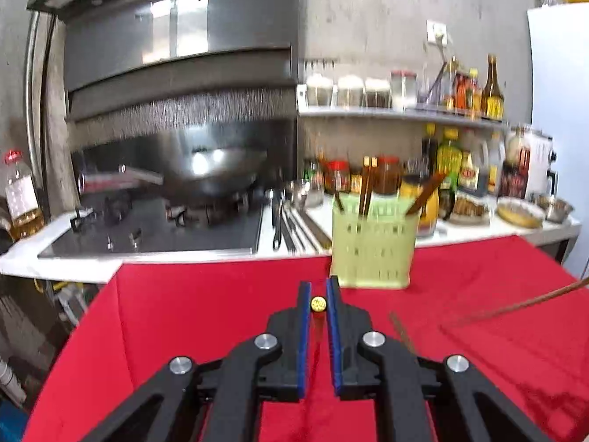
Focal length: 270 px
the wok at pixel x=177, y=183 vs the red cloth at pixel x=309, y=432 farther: The wok.
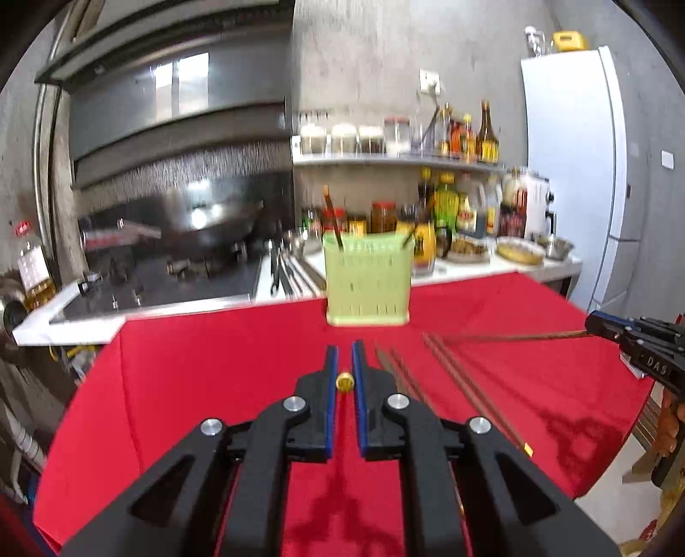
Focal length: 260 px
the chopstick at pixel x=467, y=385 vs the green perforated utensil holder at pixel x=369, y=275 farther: The green perforated utensil holder.
